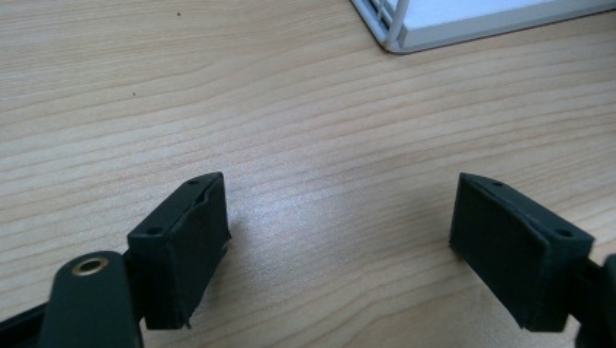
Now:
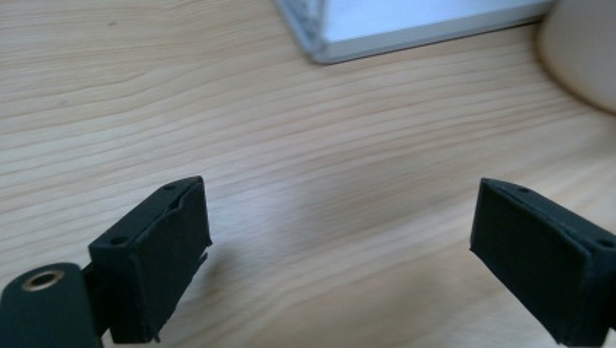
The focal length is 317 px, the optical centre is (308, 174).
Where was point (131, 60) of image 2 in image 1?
[199, 50]
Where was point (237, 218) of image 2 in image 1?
[314, 218]
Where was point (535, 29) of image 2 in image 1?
out of view
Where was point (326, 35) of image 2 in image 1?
[405, 21]
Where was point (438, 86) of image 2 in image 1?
[528, 78]
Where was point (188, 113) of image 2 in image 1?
[258, 105]
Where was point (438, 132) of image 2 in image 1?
[532, 130]
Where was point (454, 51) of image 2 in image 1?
[545, 38]
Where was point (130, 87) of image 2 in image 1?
[198, 78]
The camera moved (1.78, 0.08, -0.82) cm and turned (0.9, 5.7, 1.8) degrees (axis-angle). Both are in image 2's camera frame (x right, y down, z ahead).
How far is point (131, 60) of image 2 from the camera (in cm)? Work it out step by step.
Match in image 1: (199, 50)
Lens distortion: small
Without the rotation = (199, 50) rotated by (-0.9, -5.7, -1.8) degrees = (159, 55)
Disparity in x = 159 - 131 = 28 px
Pixels from centre = 159 - 308 = -149 px
Depth = (focal length * move right - pixels from centre * move ahead) / disparity = (317 * 1.78 - (-149) * (-0.82)) / 28 = (564.26 - 122.18) / 28 = 442.08 / 28 = 15.8 cm
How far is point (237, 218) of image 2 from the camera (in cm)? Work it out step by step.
Match in image 1: (314, 218)
Lens distortion: small
Without the rotation = (314, 218) rotated by (-0.9, -5.7, -1.8) degrees = (284, 224)
Disparity in x = 284 - 237 = 47 px
Pixels from centre = 284 - 308 = -24 px
Depth = (focal length * move right - pixels from centre * move ahead) / disparity = (317 * 1.78 - (-24) * (-0.82)) / 47 = (564.26 - 19.68) / 47 = 544.58 / 47 = 11.6 cm
